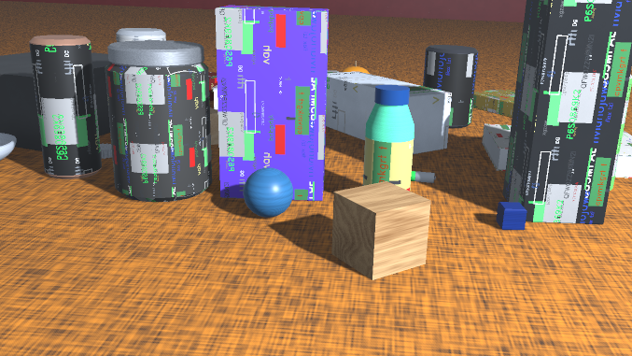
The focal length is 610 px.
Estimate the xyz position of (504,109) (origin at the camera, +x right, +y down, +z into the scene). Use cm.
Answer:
(29.8, -10.8, 95.5)

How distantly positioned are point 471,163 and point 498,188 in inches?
3.53

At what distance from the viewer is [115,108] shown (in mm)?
536

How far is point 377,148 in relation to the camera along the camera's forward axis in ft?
1.735

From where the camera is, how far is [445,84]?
84.2 cm

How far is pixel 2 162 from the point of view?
0.662 meters

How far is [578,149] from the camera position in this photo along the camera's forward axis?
0.505m

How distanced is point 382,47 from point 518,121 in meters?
1.411

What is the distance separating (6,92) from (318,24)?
392 mm

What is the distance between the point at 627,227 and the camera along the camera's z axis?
51.9 centimetres

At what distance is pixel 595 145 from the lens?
503mm

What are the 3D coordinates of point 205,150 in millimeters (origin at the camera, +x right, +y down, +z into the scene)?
(-101, -25, 567)

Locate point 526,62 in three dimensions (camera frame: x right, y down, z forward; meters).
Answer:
(0.185, -0.102, 0.531)

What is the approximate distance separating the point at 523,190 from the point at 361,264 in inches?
7.30

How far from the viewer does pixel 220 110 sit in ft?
1.786

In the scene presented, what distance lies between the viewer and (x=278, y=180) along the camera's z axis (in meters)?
0.507
